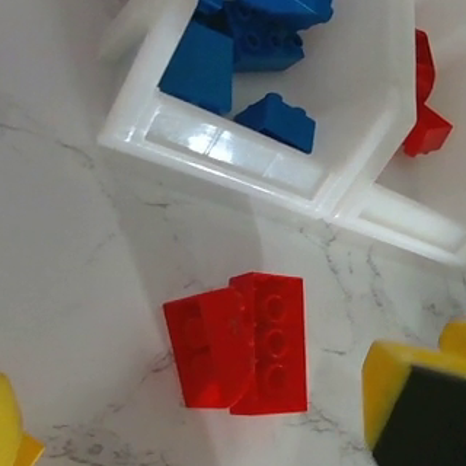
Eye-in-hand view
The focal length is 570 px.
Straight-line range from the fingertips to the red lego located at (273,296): 6.8in.
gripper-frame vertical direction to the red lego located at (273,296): Down.
